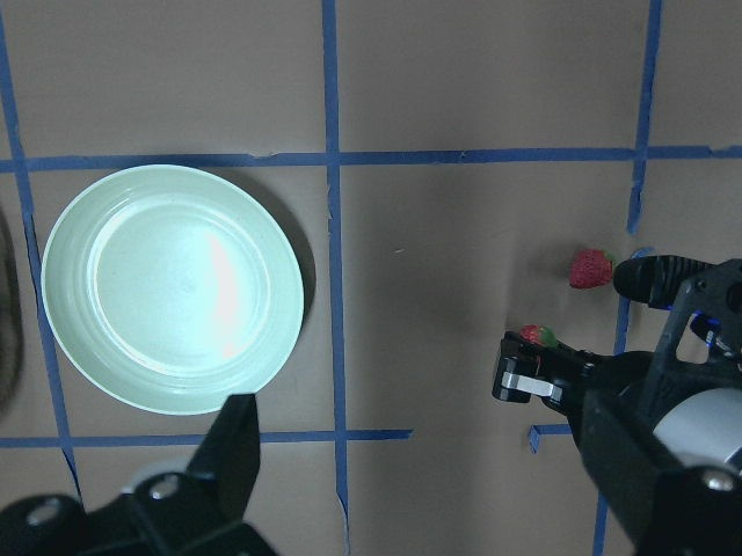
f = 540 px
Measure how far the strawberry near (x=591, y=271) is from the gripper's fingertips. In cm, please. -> Approximately 30.2 cm.
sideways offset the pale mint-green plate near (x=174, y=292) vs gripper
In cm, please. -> Left 18.4 cm.
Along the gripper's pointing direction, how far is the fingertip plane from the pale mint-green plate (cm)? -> Approximately 27.4 cm.
